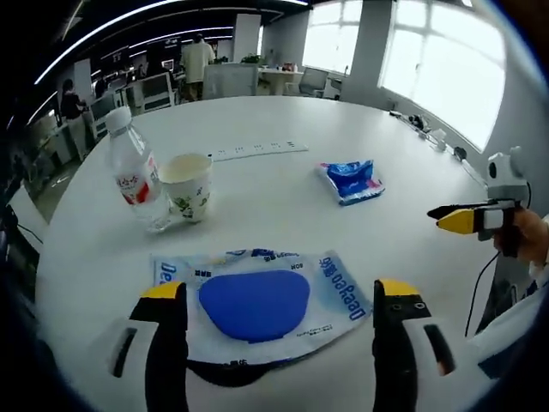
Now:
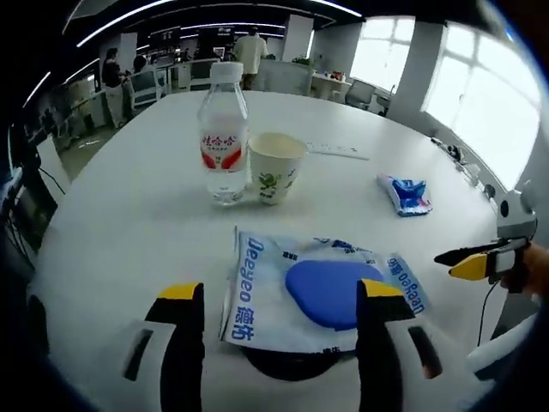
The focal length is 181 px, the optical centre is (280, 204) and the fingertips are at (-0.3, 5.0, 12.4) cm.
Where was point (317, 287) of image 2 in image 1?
[227, 301]
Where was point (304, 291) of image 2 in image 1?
[216, 307]
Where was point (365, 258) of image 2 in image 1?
[290, 263]
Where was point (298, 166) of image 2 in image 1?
[206, 182]
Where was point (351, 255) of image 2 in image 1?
[272, 262]
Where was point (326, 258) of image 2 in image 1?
[242, 270]
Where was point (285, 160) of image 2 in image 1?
[188, 181]
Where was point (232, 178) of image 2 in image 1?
[155, 207]
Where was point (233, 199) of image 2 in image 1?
[162, 224]
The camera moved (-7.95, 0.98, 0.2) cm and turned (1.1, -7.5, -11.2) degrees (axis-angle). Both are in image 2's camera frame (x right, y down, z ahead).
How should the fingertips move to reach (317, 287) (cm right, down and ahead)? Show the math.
Match in image 1: (227, 301)
Lens distortion: too large to triangulate
Depth by eye: about 14.6 cm
Right of the camera: about 3.3 cm
Down from the camera: about 7.3 cm
Offset = (right, down, depth) - fingertips = (3.3, 7.3, 14.6) - (-0.3, 5.0, 12.4) = (3.6, 2.3, 2.2) cm
If I closed now, would that point be between the fingertips? no
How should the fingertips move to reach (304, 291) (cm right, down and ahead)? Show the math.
Match in image 1: (216, 307)
Lens distortion: too large to triangulate
Depth by eye: about 14.1 cm
Right of the camera: about 2.1 cm
Down from the camera: about 7.4 cm
Offset = (right, down, depth) - fingertips = (2.1, 7.4, 14.1) - (-0.3, 5.0, 12.4) = (2.4, 2.4, 1.7) cm
If I closed now, would that point be between the fingertips? no
